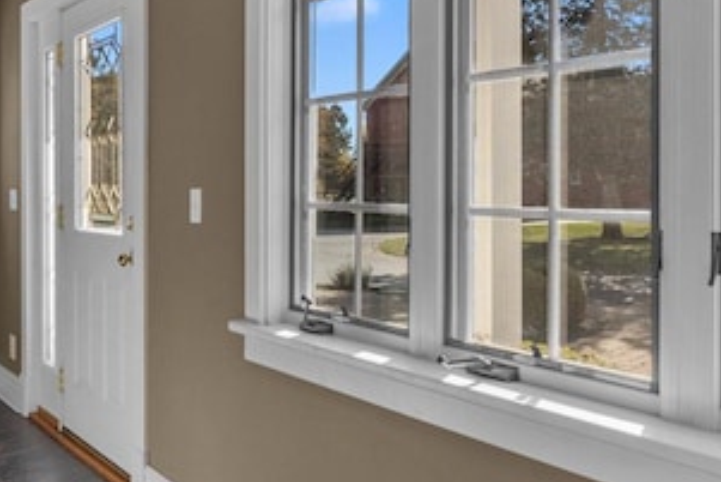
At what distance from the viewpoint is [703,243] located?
1366 millimetres

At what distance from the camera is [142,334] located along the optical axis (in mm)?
3091

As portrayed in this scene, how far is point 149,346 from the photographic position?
10.0 feet

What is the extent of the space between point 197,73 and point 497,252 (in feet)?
4.65

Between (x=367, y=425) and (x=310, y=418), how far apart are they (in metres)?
0.26

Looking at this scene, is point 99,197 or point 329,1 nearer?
point 329,1

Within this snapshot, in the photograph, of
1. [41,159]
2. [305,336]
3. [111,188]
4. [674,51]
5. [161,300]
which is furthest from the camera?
[41,159]

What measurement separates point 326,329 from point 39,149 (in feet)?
8.53

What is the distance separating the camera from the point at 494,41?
1824mm

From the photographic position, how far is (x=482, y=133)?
1852mm

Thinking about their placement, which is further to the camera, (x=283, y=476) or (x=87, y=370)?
(x=87, y=370)

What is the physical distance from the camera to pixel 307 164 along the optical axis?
2.42 meters

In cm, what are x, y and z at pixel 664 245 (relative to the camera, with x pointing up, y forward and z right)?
(-1, 142, 52)

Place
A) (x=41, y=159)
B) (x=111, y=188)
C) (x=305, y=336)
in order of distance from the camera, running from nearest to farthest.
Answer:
(x=305, y=336)
(x=111, y=188)
(x=41, y=159)

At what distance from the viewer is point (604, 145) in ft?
5.18

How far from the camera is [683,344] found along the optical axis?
1390 mm

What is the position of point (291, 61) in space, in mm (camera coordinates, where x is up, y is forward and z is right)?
(533, 2430, -209)

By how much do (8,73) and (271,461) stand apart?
3.20m

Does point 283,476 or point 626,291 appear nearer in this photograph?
point 626,291

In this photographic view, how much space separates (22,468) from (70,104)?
1.69 meters

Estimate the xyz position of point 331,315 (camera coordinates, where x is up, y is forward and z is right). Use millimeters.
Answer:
(-211, 2290, -83)

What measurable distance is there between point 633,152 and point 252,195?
125 cm

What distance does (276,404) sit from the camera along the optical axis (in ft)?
7.80
